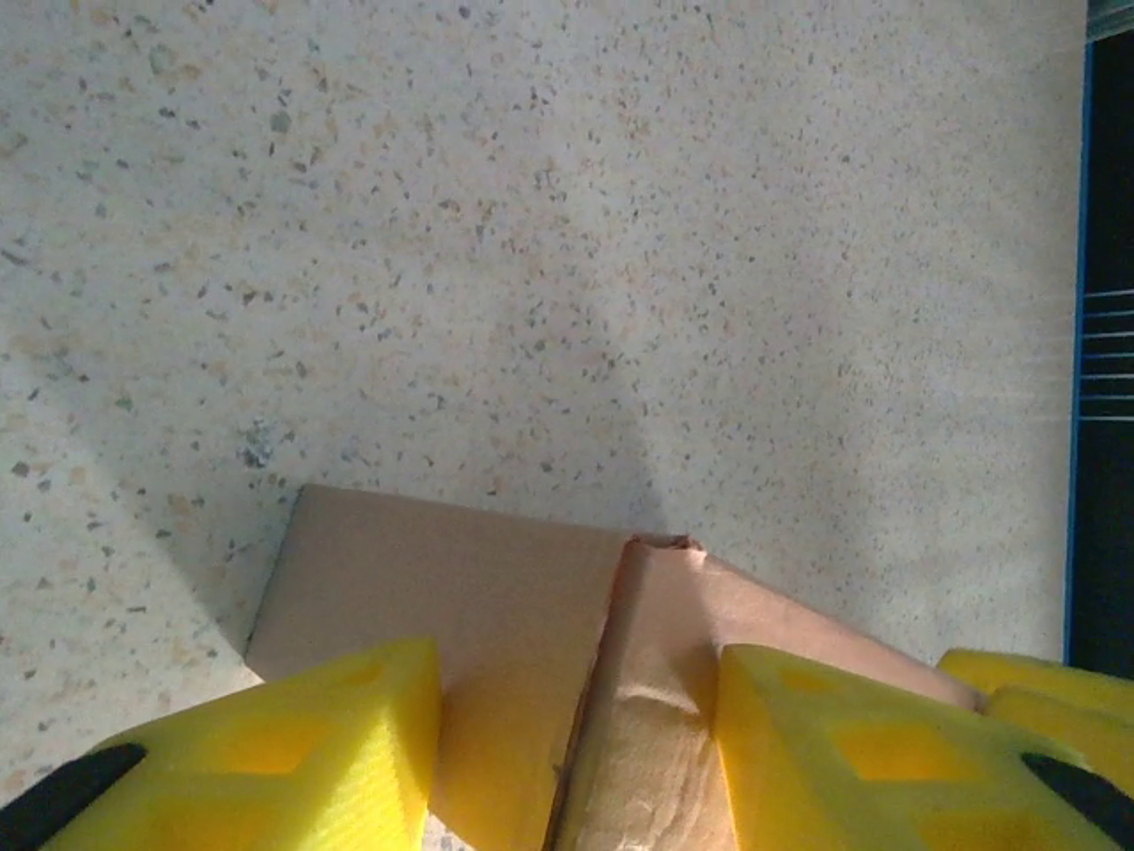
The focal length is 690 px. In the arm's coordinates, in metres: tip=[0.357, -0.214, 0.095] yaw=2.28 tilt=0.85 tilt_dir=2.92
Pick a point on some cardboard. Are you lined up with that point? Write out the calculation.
Cardboard: pixel (580, 633)
Going straight down, the gripper lands at: (576, 678)
Gap right in the picture ≈ -0.007 m
Gap up in the picture ≈ 0.009 m
Picture right, in the arm's axes = (cos(yaw), sin(yaw)) = (cos(2.28), sin(2.28)) = (-0.651, 0.759)
Picture up, in the arm's axes = (-sin(yaw), cos(yaw)) = (-0.759, -0.651)
Move = gap right * picture right + gap up * picture up = -0.007 * (-0.651, 0.759) + 0.009 * (-0.759, -0.651) = (-0.002, -0.011) m
New position = tip + move = (0.357, -0.214) + (-0.002, -0.011) = (0.355, -0.225) m
Distance to move = sqrt((-0.002)^2 + (-0.011)^2) = 0.011 m
Lined up (within 0.02 m)? 0.011 < 0.02, so yes
